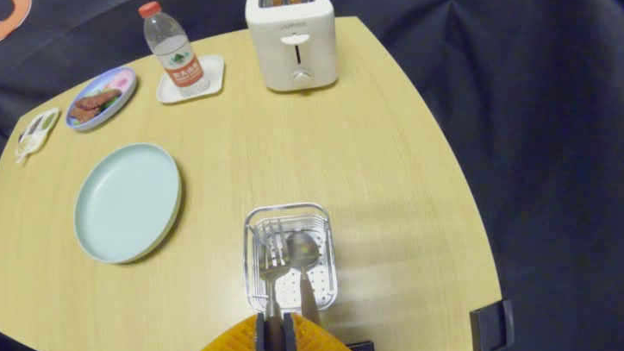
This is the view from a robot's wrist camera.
the pale plate located at (127, 203) distance from lens: 14.0in
estimated depth of the spoon located at (305, 253): 10.9in
camera range to the spot at (61, 286): 10.8in
depth to the spot at (104, 192): 14.4in
the spot at (452, 278) range from camera: 10.9in
farther one between the spot at (223, 289) and the spot at (108, 113): The spot at (108, 113)
estimated 3D distance, the spoon located at (305, 253) to the pale plate located at (127, 203): 11.5in
